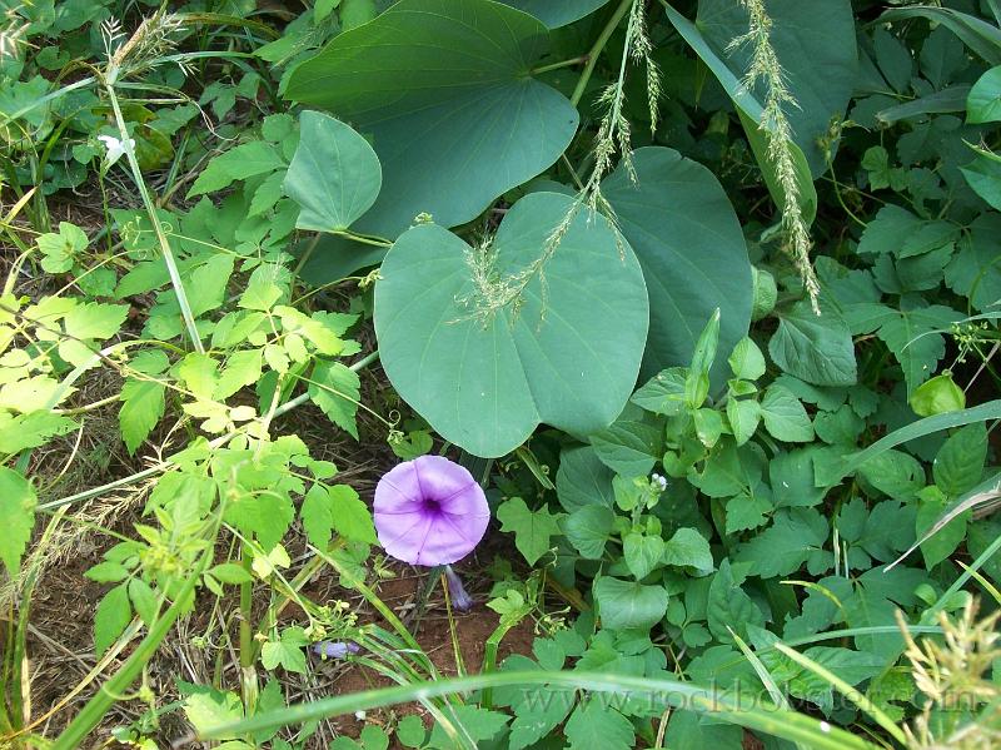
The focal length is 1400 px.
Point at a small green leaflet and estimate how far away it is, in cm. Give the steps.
Position in the image: (332, 174)
Opposite edges: (327, 115), (335, 231)
Span in the image = sqrt((335 - 327)**2 + (231 - 115)**2) = 116 px
True span ~ 7.2 cm
Distance = focal length * true span / span in the image = 1400 * 7.2 / 116 = 86.9 cm
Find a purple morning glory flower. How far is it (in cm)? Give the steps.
Position in the image: (429, 511)
Opposite edges: (376, 503), (489, 518)
Span in the image = sqrt((489 - 376)**2 + (518 - 503)**2) = 114 px
True span ~ 6.9 cm
Distance = focal length * true span / span in the image = 1400 * 6.9 / 114 = 84.7 cm
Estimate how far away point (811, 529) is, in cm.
83.7
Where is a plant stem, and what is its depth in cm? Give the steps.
Position in the image: (157, 224)
Opposite edges: (106, 84), (202, 352)
Span in the image = sqrt((202 - 106)**2 + (352 - 84)**2) = 285 px
True span ~ 17.2 cm
Distance = focal length * true span / span in the image = 1400 * 17.2 / 285 = 84.5 cm
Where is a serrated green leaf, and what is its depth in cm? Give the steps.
Position in the image: (788, 545)
Opposite edges: (737, 561), (828, 531)
Span in the image = sqrt((828 - 737)**2 + (561 - 531)**2) = 96 px
True span ~ 5.7 cm
Distance = focal length * true span / span in the image = 1400 * 5.7 / 96 = 83.1 cm
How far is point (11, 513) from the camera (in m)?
0.74
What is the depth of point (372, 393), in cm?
94.1
